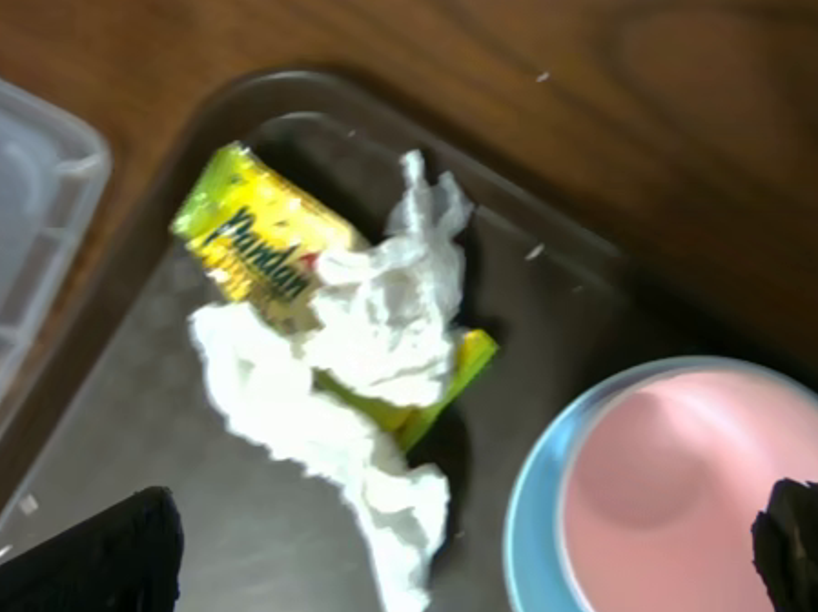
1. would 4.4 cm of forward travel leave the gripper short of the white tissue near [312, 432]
yes
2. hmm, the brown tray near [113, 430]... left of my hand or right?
left
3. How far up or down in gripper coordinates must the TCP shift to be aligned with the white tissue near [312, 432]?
down: 53 mm
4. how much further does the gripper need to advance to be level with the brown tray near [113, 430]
128 mm
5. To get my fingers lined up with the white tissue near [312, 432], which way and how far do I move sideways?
left: 53 mm
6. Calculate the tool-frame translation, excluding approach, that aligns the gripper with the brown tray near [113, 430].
left: 143 mm and down: 71 mm
